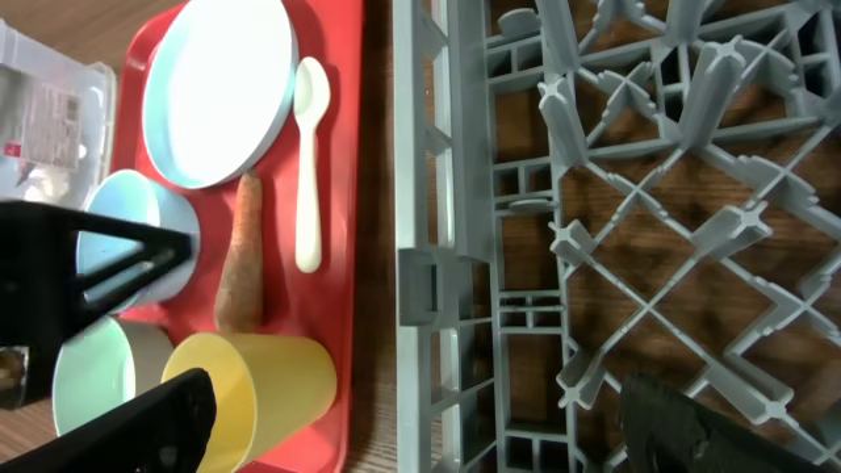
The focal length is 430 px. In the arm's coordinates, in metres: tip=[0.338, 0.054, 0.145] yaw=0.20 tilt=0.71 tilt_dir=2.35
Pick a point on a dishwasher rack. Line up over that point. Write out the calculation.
Dishwasher rack: pixel (591, 197)
Where the gripper would land: (537, 339)
Error right in the picture ~ 0.032 m
Error up in the picture ~ 0.075 m
Picture right, in the arm's axes = (cos(yaw), sin(yaw)) = (cos(0.20), sin(0.20)) = (0.980, 0.199)
Picture up, in the arm's axes = (-sin(yaw), cos(yaw)) = (-0.199, 0.980)
Move = error right * picture right + error up * picture up = 0.032 * (0.980, 0.199) + 0.075 * (-0.199, 0.980) = (0.016, 0.080) m
Target = tip + move = (0.338, 0.054) + (0.016, 0.080) = (0.354, 0.134) m
Distance to move = sqrt(0.016**2 + 0.080**2) = 0.082 m
Lined up already (within 0.02 m)? 0.082 >= 0.02, so no
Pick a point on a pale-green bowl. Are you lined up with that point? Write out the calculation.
Pale-green bowl: pixel (93, 373)
Where the gripper would land: (537, 339)
Error right in the picture ~ -0.385 m
Error up in the picture ~ -0.047 m
Picture right, in the arm's axes = (cos(yaw), sin(yaw)) = (cos(0.20), sin(0.20)) = (0.980, 0.199)
Picture up, in the arm's axes = (-sin(yaw), cos(yaw)) = (-0.199, 0.980)
Move = error right * picture right + error up * picture up = -0.385 * (0.980, 0.199) + (-0.047) * (-0.199, 0.980) = (-0.368, -0.123) m
Target = tip + move = (0.338, 0.054) + (-0.368, -0.123) = (-0.030, -0.069) m
Distance to move = sqrt((-0.368)**2 + (-0.123)**2) = 0.388 m
Lined up (within 0.02 m)? 0.388 >= 0.02, so no
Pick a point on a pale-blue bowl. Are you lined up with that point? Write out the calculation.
Pale-blue bowl: pixel (145, 191)
Where the gripper would land: (537, 339)
Error right in the picture ~ -0.307 m
Error up in the picture ~ 0.107 m
Picture right, in the arm's axes = (cos(yaw), sin(yaw)) = (cos(0.20), sin(0.20)) = (0.980, 0.199)
Picture up, in the arm's axes = (-sin(yaw), cos(yaw)) = (-0.199, 0.980)
Move = error right * picture right + error up * picture up = -0.307 * (0.980, 0.199) + 0.107 * (-0.199, 0.980) = (-0.322, 0.044) m
Target = tip + move = (0.338, 0.054) + (-0.322, 0.044) = (0.016, 0.098) m
Distance to move = sqrt((-0.322)**2 + 0.044**2) = 0.325 m
Lined up (within 0.02 m)? 0.325 >= 0.02, so no
